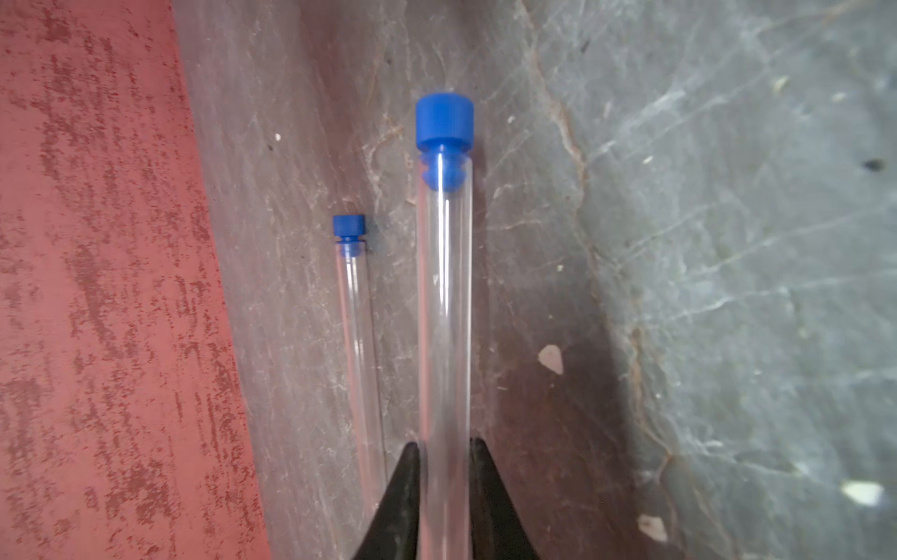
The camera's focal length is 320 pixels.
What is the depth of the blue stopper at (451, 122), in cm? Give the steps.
Physical span ≈ 1.5 cm
Edges: (416, 122), (473, 122)
Span in pixels = 473 - 416 = 57 px
Depth = focal length × physical span / span in pixels = 320 × 1.5 / 57 = 8.4 cm
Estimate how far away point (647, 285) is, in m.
0.081
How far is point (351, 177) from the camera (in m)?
0.174
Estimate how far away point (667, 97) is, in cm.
7.4
